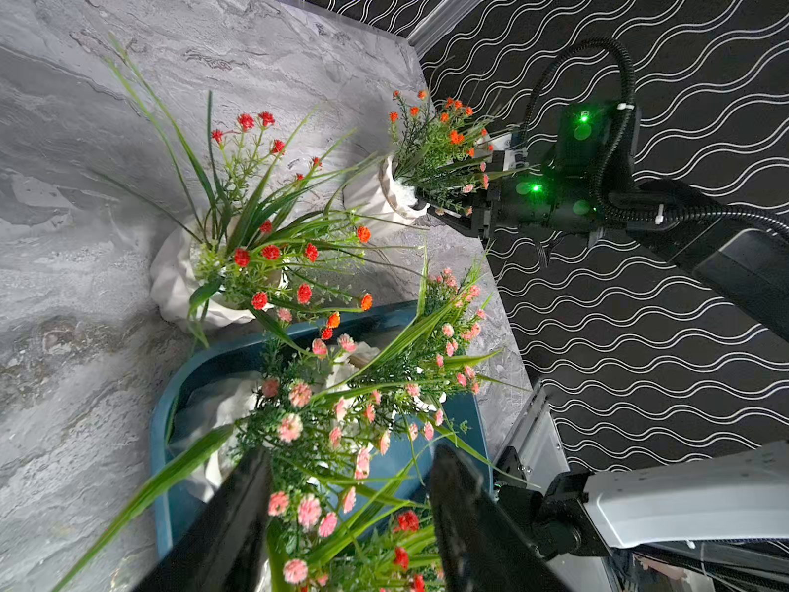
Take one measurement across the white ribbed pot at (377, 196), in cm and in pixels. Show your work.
True size ≈ 8.3 cm
Edges: (363, 174), (401, 228)
Apparent size = sqrt((401 - 363)^2 + (228 - 174)^2) = 66 px
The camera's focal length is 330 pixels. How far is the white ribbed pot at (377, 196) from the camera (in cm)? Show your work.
Depth = focal length * true size / apparent size = 330 * 8.3 / 66 = 41.5 cm
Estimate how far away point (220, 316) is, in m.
0.230
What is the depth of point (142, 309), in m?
0.263
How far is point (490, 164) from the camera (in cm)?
40.9
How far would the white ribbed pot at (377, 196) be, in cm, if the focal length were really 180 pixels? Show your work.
Depth = focal length * true size / apparent size = 180 * 8.3 / 66 = 22.6 cm
